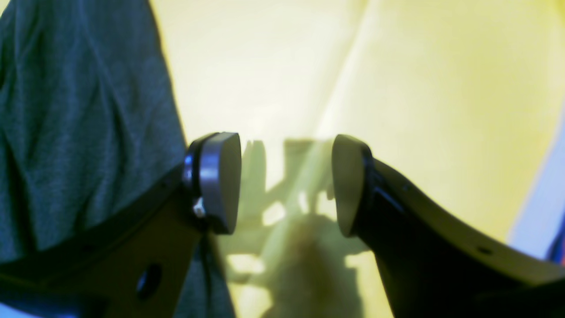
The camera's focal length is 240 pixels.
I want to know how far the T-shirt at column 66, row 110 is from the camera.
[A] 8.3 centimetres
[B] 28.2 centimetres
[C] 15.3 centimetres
C
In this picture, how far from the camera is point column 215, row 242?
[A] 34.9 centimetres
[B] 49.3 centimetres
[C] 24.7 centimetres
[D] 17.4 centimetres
D
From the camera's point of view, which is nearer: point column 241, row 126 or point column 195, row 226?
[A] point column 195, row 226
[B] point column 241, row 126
A
